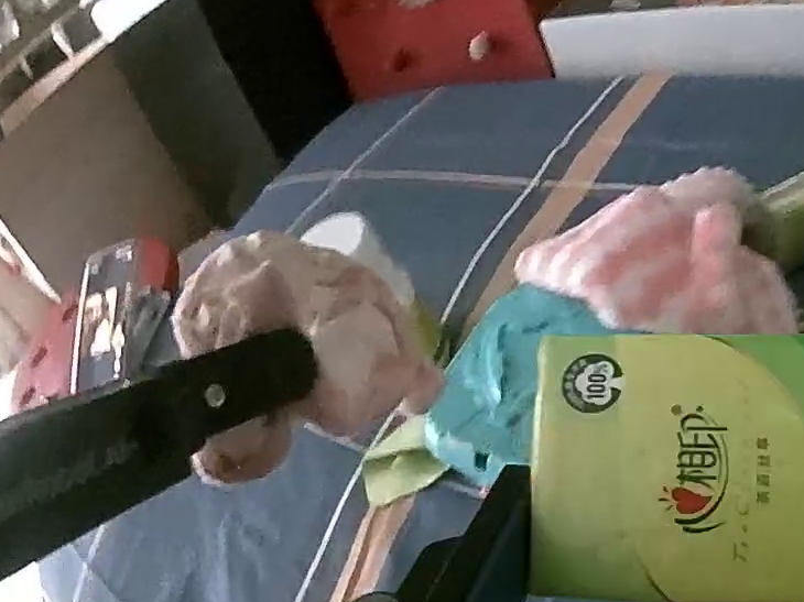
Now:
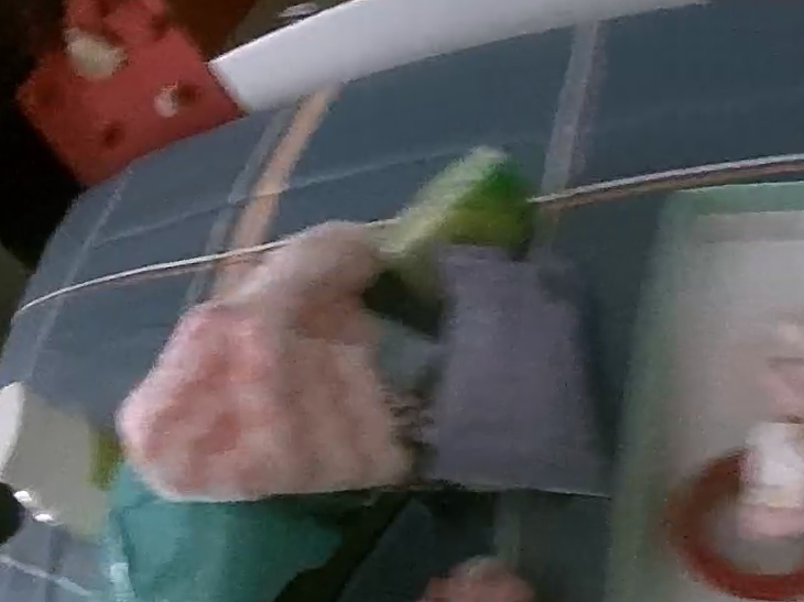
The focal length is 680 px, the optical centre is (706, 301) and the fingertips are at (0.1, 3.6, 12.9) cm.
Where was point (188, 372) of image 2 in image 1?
[636, 231]
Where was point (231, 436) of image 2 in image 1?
[683, 284]
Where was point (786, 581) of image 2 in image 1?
out of view
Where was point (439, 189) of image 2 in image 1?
out of view
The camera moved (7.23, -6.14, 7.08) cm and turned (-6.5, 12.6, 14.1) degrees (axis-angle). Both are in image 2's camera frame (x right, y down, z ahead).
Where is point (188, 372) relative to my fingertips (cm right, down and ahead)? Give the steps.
Same point in image 1: (636, 231)
Lens distortion: too large to triangulate
Depth ≈ 16.3 cm
Right of the camera ≈ -15.9 cm
Down from the camera ≈ 2.2 cm
From the fingertips = (right, down, depth) - fingertips = (-15.9, 2.2, 16.3) - (0.1, 3.6, 12.9) = (-16.0, -1.4, 3.4) cm
Would closing now pinch that exact spot? no
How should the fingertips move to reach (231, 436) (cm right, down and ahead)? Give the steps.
Same point in image 1: (683, 284)
Lens distortion: too large to triangulate
Depth ≈ 15.4 cm
Right of the camera ≈ -13.4 cm
Down from the camera ≈ 3.8 cm
From the fingertips = (right, down, depth) - fingertips = (-13.4, 3.8, 15.4) - (0.1, 3.6, 12.9) = (-13.5, 0.2, 2.5) cm
Would closing now pinch that exact spot? no
